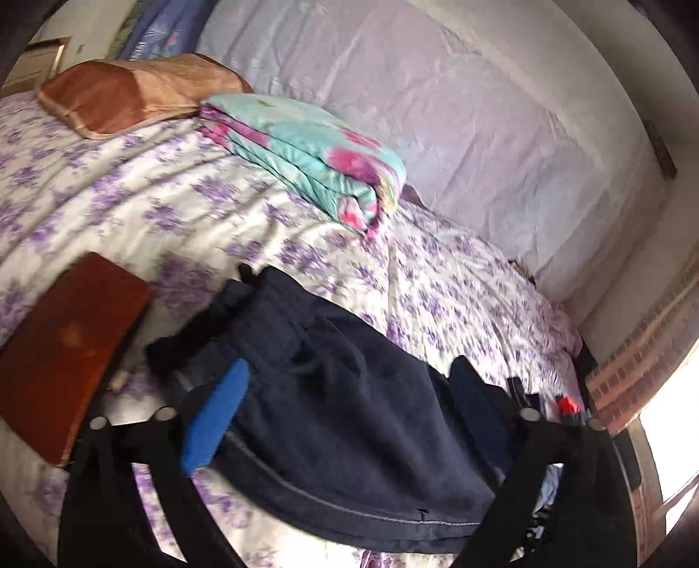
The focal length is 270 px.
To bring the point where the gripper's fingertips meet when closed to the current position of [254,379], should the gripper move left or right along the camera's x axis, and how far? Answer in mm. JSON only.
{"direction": "left", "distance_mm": 56}

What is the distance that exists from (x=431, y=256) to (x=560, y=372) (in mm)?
680

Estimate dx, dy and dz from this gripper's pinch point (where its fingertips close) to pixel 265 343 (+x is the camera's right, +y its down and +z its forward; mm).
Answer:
(-50, 1, 28)

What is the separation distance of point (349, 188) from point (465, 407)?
0.409 metres

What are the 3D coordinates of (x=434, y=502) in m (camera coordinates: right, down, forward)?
(0.074, 0.184, 0.163)

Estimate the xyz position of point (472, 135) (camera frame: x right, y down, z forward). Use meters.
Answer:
(0.388, -0.466, 0.669)

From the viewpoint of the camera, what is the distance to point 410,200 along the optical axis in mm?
832

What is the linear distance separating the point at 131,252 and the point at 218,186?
0.564ft

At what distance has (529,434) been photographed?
55 mm

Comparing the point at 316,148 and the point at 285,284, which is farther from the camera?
the point at 316,148

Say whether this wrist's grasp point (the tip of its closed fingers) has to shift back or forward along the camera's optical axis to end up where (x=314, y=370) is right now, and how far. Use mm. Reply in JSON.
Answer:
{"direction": "forward", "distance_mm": 39}

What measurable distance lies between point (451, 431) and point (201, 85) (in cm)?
76.7

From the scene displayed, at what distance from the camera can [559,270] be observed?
0.777 m

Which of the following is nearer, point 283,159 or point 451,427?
point 451,427

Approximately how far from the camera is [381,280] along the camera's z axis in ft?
1.319

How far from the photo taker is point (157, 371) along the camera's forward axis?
12.9 cm

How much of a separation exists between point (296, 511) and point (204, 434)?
0.331 ft

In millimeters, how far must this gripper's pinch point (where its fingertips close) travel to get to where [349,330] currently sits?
78

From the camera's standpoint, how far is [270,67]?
2.007ft

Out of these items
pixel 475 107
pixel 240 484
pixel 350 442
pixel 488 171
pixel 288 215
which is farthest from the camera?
pixel 488 171

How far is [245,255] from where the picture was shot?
265 millimetres

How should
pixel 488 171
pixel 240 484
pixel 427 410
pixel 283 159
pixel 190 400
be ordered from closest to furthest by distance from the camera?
pixel 190 400
pixel 240 484
pixel 427 410
pixel 283 159
pixel 488 171

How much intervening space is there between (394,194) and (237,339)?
1.367 ft

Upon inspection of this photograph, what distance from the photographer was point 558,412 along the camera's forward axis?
0.511m

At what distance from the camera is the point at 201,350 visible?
13.9 cm

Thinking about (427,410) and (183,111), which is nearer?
(427,410)

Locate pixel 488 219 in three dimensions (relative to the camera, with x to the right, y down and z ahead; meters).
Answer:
(0.462, -0.218, 0.776)
